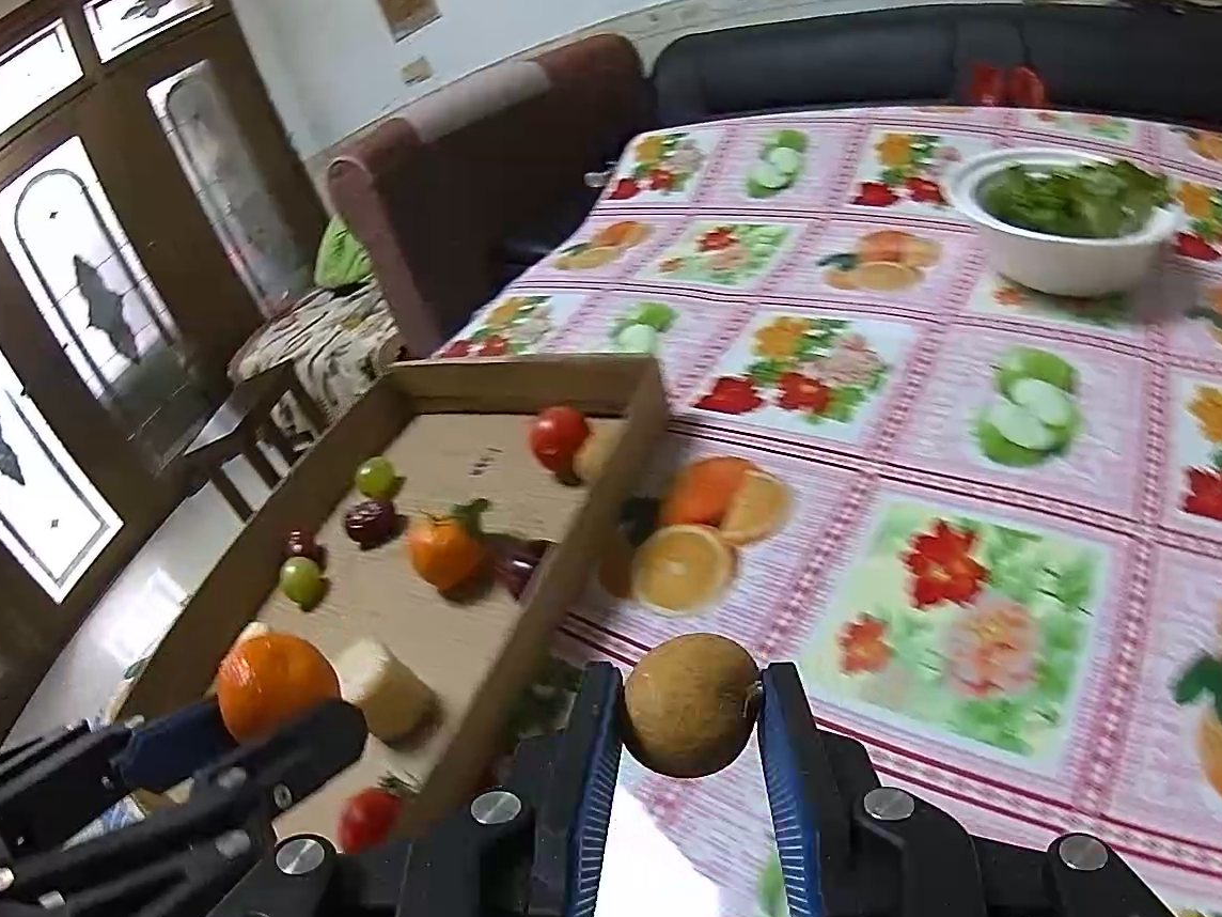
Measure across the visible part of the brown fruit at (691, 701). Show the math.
Actual size ≈ 2.7 cm
Edge pixels: (691, 634), (691, 778)
Size in the image = 778 - 634 = 144 px
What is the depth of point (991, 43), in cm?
101.3
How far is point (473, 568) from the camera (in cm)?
27.6
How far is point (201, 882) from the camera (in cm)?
7.3
